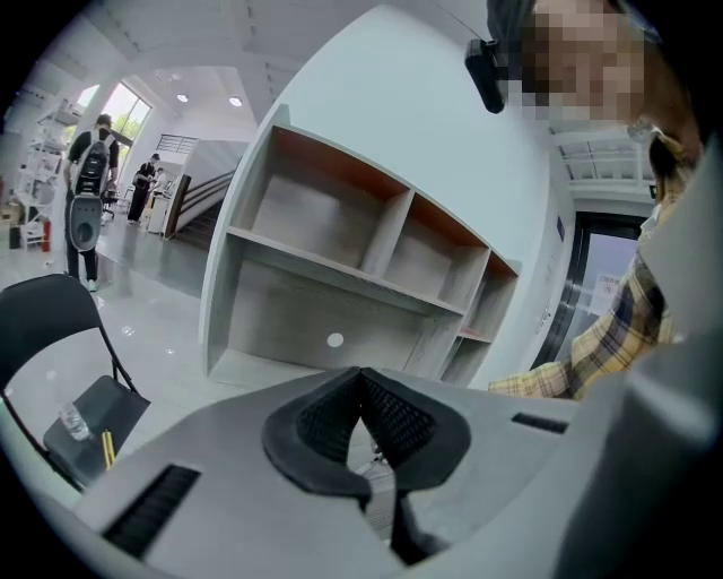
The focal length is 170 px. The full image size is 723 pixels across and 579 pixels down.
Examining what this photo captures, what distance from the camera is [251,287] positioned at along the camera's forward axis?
40.2cm

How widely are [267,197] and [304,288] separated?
25.4cm

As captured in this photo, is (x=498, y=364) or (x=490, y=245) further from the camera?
(x=498, y=364)

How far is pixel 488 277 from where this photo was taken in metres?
0.648

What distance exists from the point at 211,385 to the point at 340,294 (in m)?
0.396

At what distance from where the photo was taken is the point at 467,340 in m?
0.664

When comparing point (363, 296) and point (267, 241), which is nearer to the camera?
point (267, 241)

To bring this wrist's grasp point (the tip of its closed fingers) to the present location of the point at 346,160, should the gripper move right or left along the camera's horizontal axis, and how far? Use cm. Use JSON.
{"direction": "left", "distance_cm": 3.5}

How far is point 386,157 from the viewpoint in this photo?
16.43 inches

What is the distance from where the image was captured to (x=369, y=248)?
0.446 m

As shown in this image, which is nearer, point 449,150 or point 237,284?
point 237,284

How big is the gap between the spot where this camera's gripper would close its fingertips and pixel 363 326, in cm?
42.0

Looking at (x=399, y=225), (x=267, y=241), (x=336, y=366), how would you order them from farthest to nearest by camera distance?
(x=336, y=366)
(x=399, y=225)
(x=267, y=241)

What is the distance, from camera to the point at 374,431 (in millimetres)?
83

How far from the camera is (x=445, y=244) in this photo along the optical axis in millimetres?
539

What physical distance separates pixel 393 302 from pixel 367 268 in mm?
167

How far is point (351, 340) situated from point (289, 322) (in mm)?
199

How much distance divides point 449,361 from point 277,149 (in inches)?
37.97

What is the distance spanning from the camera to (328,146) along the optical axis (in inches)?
10.45

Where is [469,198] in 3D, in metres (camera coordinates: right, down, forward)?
(0.410, -0.332, 0.532)

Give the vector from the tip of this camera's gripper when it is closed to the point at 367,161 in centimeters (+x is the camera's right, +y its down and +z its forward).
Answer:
(0.8, -30.1, 18.0)

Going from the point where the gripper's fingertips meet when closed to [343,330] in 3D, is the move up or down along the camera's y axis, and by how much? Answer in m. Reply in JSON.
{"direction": "down", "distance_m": 0.080}

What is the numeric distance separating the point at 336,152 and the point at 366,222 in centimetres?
20.4

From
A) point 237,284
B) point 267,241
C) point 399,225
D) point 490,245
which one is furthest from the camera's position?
point 490,245

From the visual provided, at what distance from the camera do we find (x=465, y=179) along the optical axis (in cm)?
50.9

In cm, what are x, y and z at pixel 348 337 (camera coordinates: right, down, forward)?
(-3.5, 15.9, 52.1)

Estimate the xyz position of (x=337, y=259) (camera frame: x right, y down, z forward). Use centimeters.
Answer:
(-6.1, -7.5, 45.6)
